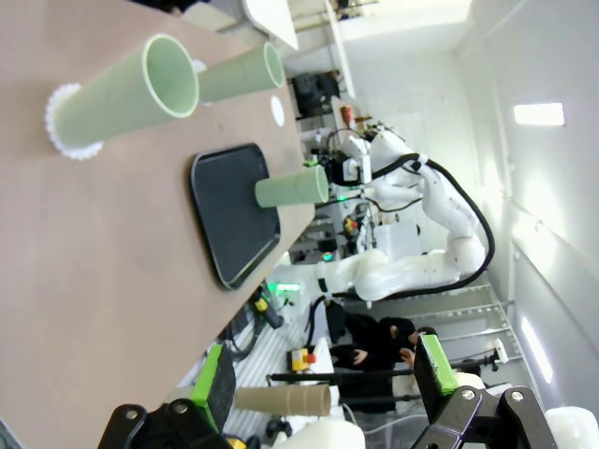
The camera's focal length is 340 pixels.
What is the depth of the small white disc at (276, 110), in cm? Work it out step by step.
Actual size: about 10.3 cm
Edges: (272, 95), (282, 126)
Size in pixels = sqrt((282 - 272)^2 + (126 - 95)^2) = 33 px
Distance = focal length * actual size / size in pixels = 340 * 10.3 / 33 = 106.1 cm
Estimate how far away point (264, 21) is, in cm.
106.4
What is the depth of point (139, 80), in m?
0.25
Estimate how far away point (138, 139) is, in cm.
44.8
